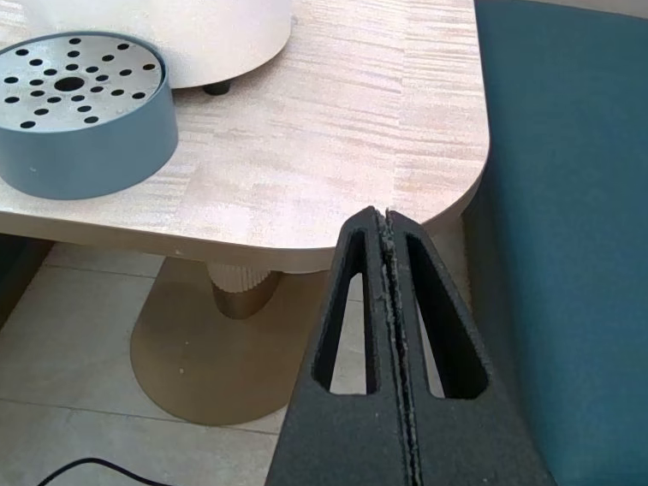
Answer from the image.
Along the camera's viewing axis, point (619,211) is 0.78 meters out.
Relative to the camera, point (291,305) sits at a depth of 1.10 meters.
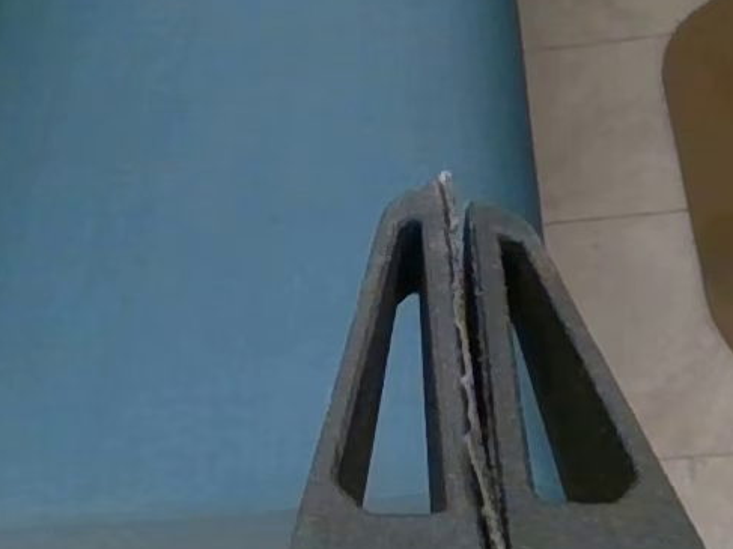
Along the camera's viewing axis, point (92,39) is 0.95 meters out.
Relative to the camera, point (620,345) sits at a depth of 1.05 meters.
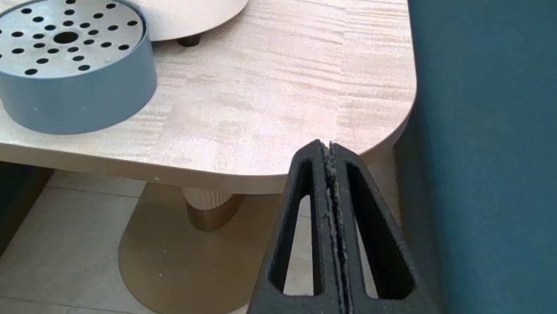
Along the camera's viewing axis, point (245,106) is 0.36 meters out.
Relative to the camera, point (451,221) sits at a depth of 0.68 meters.
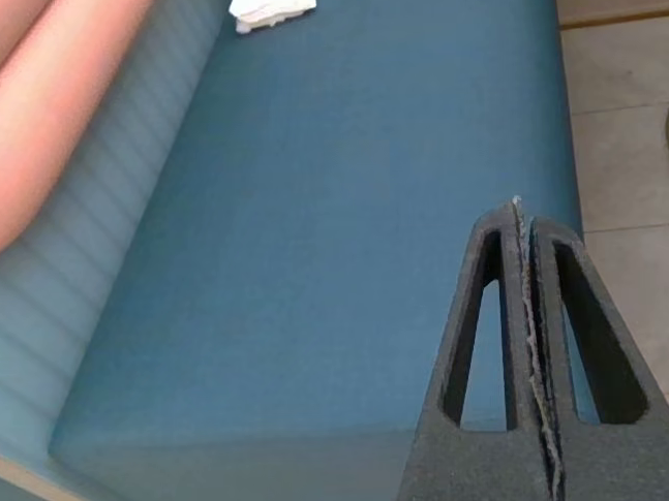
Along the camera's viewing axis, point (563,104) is 0.83 meters out.
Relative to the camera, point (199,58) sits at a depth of 1.11 meters.
